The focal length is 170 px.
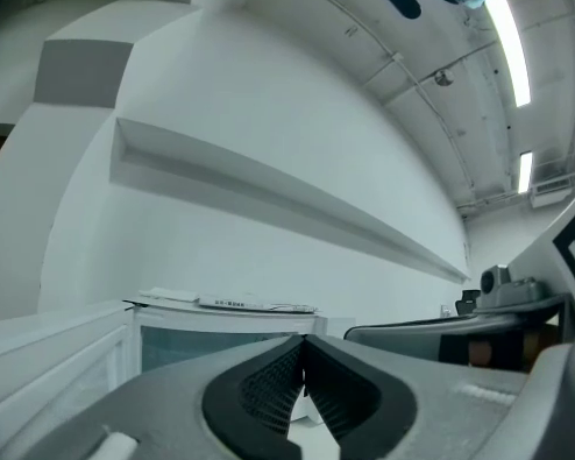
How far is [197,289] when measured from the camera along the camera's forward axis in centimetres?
53.9

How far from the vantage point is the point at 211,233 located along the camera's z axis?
615 millimetres

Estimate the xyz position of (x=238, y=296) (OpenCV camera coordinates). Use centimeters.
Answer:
(-18.1, 23.4, 59.7)

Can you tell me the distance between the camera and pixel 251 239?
0.684m

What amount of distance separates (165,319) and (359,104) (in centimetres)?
173.9

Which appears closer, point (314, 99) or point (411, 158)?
point (314, 99)

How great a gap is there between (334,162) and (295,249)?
461 millimetres

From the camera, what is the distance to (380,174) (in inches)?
40.95

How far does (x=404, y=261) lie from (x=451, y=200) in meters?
2.670

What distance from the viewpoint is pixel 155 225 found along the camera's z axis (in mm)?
529

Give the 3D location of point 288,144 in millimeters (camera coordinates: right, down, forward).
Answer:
(-2, -347, 693)

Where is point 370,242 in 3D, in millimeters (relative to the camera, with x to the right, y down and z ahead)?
(538, 76, 1056)

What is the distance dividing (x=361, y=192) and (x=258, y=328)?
81.2cm

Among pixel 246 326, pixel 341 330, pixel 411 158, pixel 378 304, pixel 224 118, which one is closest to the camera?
pixel 246 326

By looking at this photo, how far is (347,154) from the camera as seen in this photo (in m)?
0.899

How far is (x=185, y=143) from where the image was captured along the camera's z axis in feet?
1.750

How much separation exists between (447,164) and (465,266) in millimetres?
1878

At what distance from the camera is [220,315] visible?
260 mm

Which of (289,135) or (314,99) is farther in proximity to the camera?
(314,99)

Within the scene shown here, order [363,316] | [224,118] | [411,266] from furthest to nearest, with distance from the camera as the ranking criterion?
[411,266]
[363,316]
[224,118]

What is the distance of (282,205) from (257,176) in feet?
0.574

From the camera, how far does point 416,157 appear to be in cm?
172.8

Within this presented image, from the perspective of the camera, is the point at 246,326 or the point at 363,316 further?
the point at 363,316
